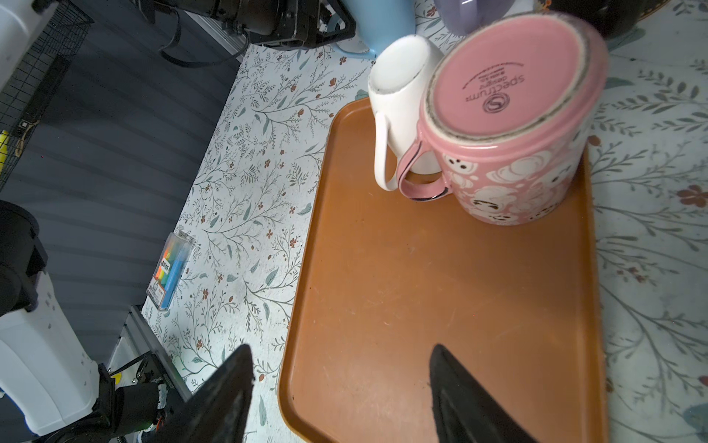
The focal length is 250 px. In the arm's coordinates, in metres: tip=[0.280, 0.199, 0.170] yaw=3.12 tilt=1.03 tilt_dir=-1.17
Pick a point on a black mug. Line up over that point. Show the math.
Black mug: pixel (613, 16)
Where the gripper would land: (441, 346)
Gap right in the picture ≈ 0.152 m
Gap up in the picture ≈ 0.176 m
Picture right, in the arm's axes = (cos(yaw), sin(yaw)) = (cos(3.12), sin(3.12)) = (-1.000, 0.022)
Picture up, in the arm's axes = (-sin(yaw), cos(yaw)) = (-0.022, -1.000)
Move = gap right · picture right + gap up · picture up = 0.152 · (-1.000, 0.022) + 0.176 · (-0.022, -1.000) = (-0.156, -0.173) m
Goal = tip + move = (0.280, 0.199) + (-0.156, -0.173) = (0.124, 0.026) m
Distance to move = √((-0.156)² + (-0.173)²) = 0.233 m
Lined up before moving (within 0.02 m)? 0.233 ≥ 0.02, so no
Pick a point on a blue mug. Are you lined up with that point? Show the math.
Blue mug: pixel (384, 19)
Where the gripper would land: (441, 346)
Gap right in the picture ≈ 0.008 m (as if seen from straight overhead; perspective puts the point's pixel left of the landing spot)
Gap up in the picture ≈ 0.330 m
Picture right, in the arm's axes = (cos(yaw), sin(yaw)) = (cos(3.12), sin(3.12)) = (-1.000, 0.022)
Picture up, in the arm's axes = (-sin(yaw), cos(yaw)) = (-0.022, -1.000)
Move = gap right · picture right + gap up · picture up = 0.008 · (-1.000, 0.022) + 0.330 · (-0.022, -1.000) = (-0.015, -0.330) m
Goal = tip + move = (0.280, 0.199) + (-0.015, -0.330) = (0.265, -0.131) m
Distance to move = √((-0.015)² + (-0.330)²) = 0.330 m
Lined up (within 0.02 m)? 0.330 ≥ 0.02, so no
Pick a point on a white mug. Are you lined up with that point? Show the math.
White mug: pixel (402, 71)
Where the gripper would land: (441, 346)
Gap right in the picture ≈ 0.028 m (as if seen from straight overhead; perspective puts the point's pixel left of the landing spot)
Gap up in the picture ≈ 0.183 m
Picture right, in the arm's axes = (cos(yaw), sin(yaw)) = (cos(3.12), sin(3.12)) = (-1.000, 0.022)
Picture up, in the arm's axes = (-sin(yaw), cos(yaw)) = (-0.022, -1.000)
Move = gap right · picture right + gap up · picture up = 0.028 · (-1.000, 0.022) + 0.183 · (-0.022, -1.000) = (-0.032, -0.182) m
Goal = tip + move = (0.280, 0.199) + (-0.032, -0.182) = (0.248, 0.017) m
Distance to move = √((-0.032)² + (-0.182)²) = 0.185 m
Lined up (within 0.02 m)? 0.185 ≥ 0.02, so no
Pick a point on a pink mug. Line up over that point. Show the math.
Pink mug: pixel (517, 85)
Where the gripper would land: (441, 346)
Gap right in the picture ≈ 0.088 m
Gap up in the picture ≈ 0.115 m
Picture right, in the arm's axes = (cos(yaw), sin(yaw)) = (cos(3.12), sin(3.12)) = (-1.000, 0.022)
Picture up, in the arm's axes = (-sin(yaw), cos(yaw)) = (-0.022, -1.000)
Move = gap right · picture right + gap up · picture up = 0.088 · (-1.000, 0.022) + 0.115 · (-0.022, -1.000) = (-0.091, -0.113) m
Goal = tip + move = (0.280, 0.199) + (-0.091, -0.113) = (0.189, 0.086) m
Distance to move = √((-0.091)² + (-0.113)²) = 0.145 m
Lined up before moving (within 0.02 m)? 0.145 ≥ 0.02, so no
